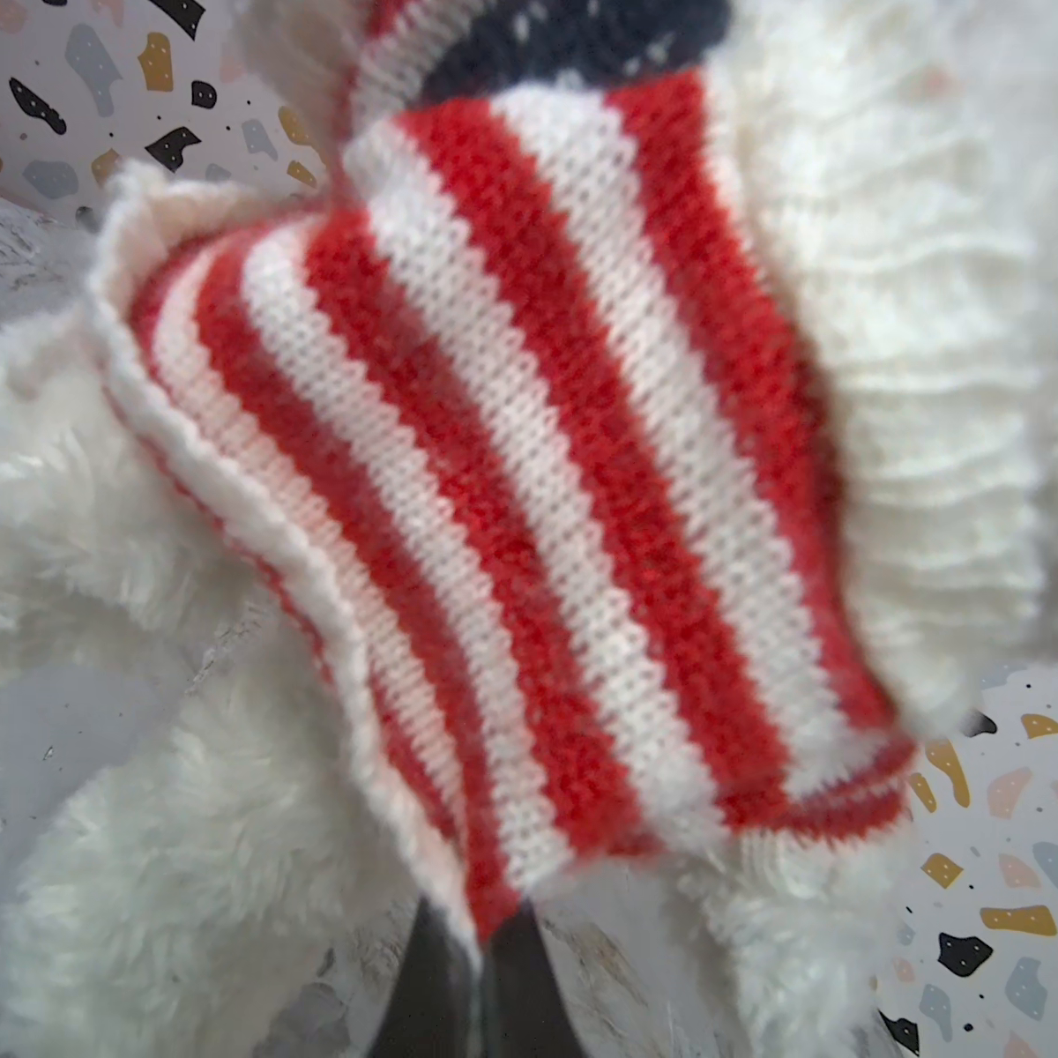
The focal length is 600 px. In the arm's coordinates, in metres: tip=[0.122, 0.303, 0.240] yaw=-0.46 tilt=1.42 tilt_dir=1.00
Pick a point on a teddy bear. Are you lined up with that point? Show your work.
Teddy bear: at (772, 365)
Going straight down, the gripper lands at: (467, 863)
Offset right in the image ≈ -0.016 m, after correcting for the viewing angle (in raw pixels, the point is right of the landing spot)
Offset up in the image ≈ 0.014 m
Image right, in the arm's axes = (cos(yaw), sin(yaw)) = (cos(-0.46), sin(-0.46)) = (0.896, -0.444)
Image up, in the arm's axes = (-sin(yaw), cos(yaw)) = (0.444, 0.896)
Move = offset right × image right + offset up × image up = -0.016 × (0.896, -0.444) + 0.014 × (0.444, 0.896) = (-0.008, 0.020) m
New position = tip + move = (0.122, 0.303) + (-0.008, 0.020) = (0.114, 0.323) m
Distance to move = √((-0.008)² + 0.020²) = 0.022 m
Lined up (within 0.02 m)? 0.022 ≥ 0.02, so no
